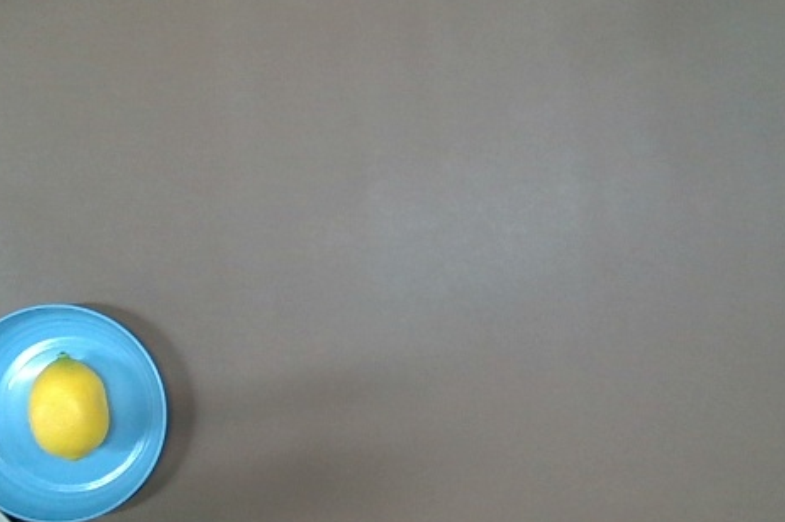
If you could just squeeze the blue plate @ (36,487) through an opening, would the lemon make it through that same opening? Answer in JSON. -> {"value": "yes"}
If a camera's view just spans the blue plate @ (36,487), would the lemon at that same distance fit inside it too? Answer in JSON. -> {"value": "yes"}
